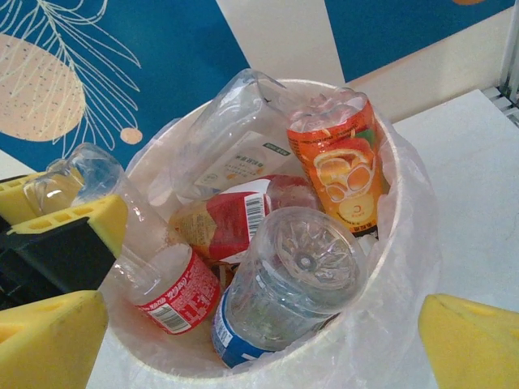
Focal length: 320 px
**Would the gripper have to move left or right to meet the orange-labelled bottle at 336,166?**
Right.

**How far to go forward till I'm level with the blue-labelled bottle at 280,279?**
7 cm.

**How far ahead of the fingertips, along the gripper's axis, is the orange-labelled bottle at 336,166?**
14 cm.

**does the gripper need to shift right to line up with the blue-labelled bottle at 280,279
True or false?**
True.

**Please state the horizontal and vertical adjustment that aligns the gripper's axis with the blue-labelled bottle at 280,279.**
Right by 1 cm, then down by 5 cm.

